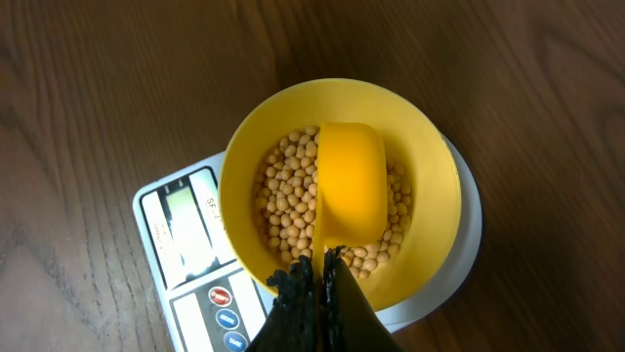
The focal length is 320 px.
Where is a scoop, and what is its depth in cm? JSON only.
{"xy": [350, 221], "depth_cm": 13.9}
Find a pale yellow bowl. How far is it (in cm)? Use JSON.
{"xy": [342, 101], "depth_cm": 18.0}
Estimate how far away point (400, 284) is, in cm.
16.0
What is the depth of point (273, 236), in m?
0.178
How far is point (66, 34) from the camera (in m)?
0.270
